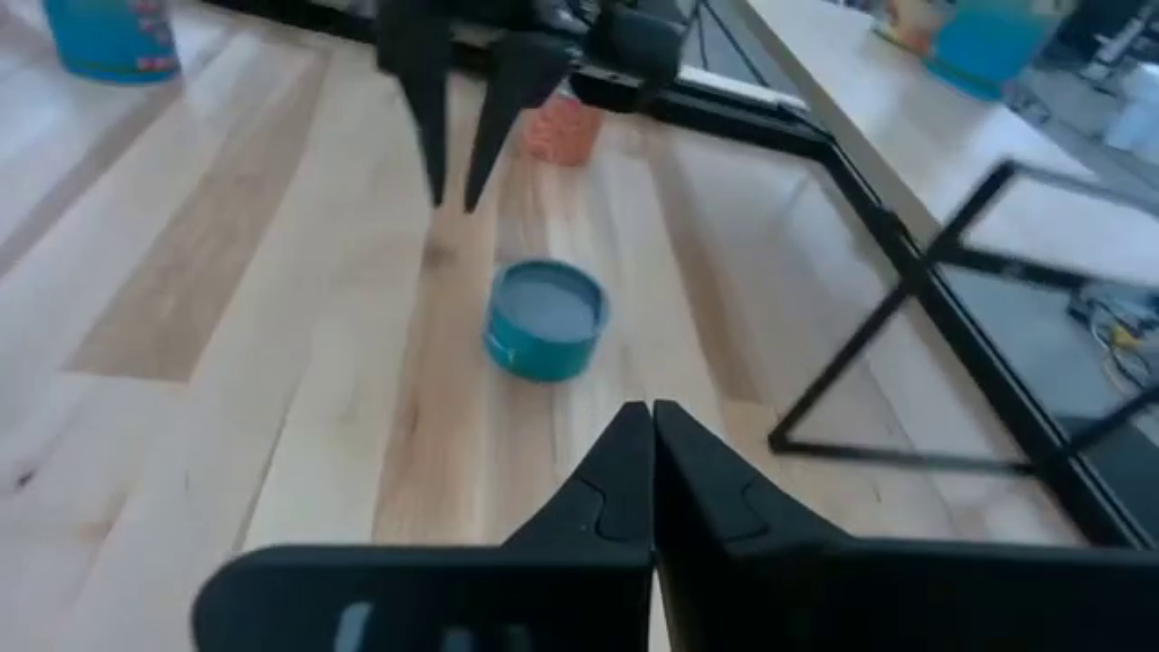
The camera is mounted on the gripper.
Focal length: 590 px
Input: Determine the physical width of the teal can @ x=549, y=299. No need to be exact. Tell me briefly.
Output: 6 centimetres wide.
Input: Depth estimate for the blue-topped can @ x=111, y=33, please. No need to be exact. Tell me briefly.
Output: That's 37 centimetres.
